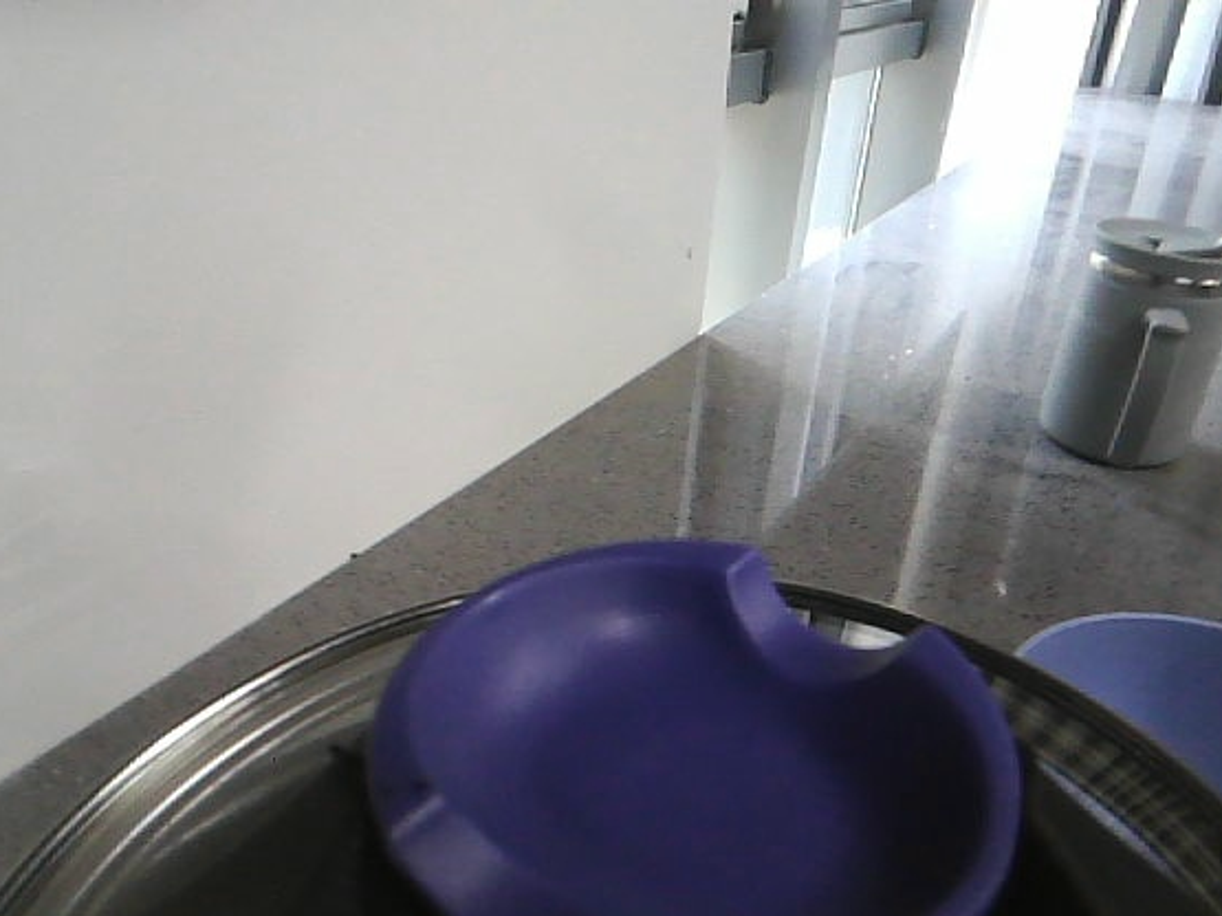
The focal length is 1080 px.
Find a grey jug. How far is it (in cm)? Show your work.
Position in the image: (1143, 335)
Endpoints: (1104, 461), (1179, 226)
Size in pixels = sqrt((1179 - 1104)^2 + (461 - 226)^2) = 247 px
Actual size: about 13.9 cm
Depth = focal length * actual size / size in pixels = 1080 * 13.9 / 247 = 60.8 cm
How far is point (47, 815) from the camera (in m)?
0.329
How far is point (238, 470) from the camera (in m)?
0.393
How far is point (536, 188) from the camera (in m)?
0.510
